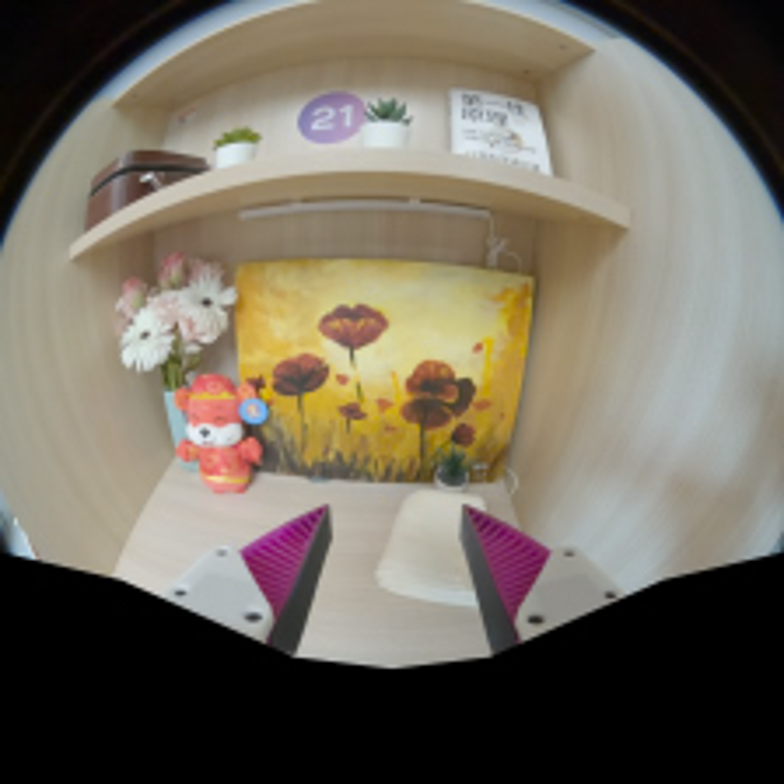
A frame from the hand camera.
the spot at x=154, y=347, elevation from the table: 30.1 centimeters
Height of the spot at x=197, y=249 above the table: 43.0 centimeters
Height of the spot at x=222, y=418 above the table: 16.3 centimeters
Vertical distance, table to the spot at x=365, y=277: 36.2 centimeters
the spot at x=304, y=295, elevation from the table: 33.4 centimeters
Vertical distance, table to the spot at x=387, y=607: 0.0 centimeters
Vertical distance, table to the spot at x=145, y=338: 31.6 centimeters
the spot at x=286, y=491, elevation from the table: 0.0 centimeters
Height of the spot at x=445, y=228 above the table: 44.4 centimeters
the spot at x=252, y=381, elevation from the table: 19.5 centimeters
